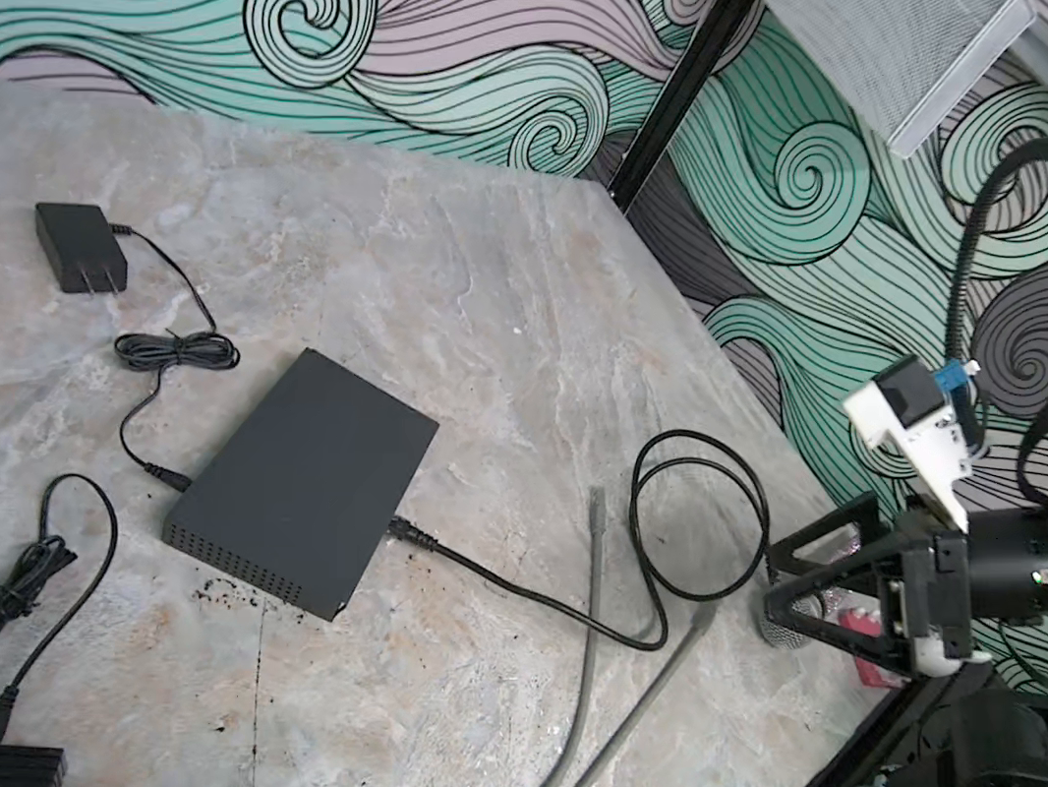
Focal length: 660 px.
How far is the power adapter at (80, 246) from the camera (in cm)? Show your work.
Real span ≈ 5.9 cm
Endpoints: (61, 203), (100, 291)
Span in pixels = √((100 - 61)² + (291 - 203)²) = 96 px
Distance from the camera = focal length · real span / span in pixels = 660 · 5.9 / 96 = 40.6 cm
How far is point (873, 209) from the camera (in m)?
0.776
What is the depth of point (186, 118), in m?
0.565
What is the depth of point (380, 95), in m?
0.692
